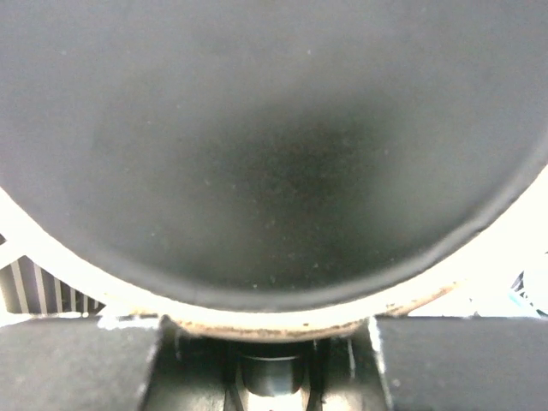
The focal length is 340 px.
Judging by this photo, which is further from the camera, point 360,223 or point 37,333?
point 360,223

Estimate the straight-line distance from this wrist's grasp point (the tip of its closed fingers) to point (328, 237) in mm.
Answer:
97

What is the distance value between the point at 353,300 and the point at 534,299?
0.53m

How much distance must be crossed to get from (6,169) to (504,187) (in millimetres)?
81

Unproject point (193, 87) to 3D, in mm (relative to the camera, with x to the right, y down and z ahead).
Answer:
(-14, -20, 54)

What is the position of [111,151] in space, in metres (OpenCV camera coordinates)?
(-0.027, -0.009, 0.055)

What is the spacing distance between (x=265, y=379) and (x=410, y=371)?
0.04 metres

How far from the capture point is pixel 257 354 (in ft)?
0.21

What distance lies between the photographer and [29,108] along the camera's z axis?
5.5 centimetres

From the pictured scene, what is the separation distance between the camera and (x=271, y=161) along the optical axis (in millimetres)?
54

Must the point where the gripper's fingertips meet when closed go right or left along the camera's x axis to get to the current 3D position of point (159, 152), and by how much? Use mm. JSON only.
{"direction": "left", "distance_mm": 17}

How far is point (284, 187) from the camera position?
54 millimetres

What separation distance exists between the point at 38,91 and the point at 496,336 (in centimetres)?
7.3

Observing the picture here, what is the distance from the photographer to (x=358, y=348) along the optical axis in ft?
0.11

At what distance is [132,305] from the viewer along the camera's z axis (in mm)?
55

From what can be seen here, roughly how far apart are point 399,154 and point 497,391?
0.111ft

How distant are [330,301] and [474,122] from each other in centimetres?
3.6

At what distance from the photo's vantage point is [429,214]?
5.3cm

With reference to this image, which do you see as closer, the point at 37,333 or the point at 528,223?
the point at 37,333

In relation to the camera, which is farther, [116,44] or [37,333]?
[116,44]

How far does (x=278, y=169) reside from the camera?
54mm

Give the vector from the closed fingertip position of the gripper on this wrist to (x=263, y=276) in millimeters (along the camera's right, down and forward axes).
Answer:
(-1, -8, -94)

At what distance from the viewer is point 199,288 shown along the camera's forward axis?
5.5 centimetres

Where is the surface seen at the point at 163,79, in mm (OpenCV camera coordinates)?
(-19, -21, 54)
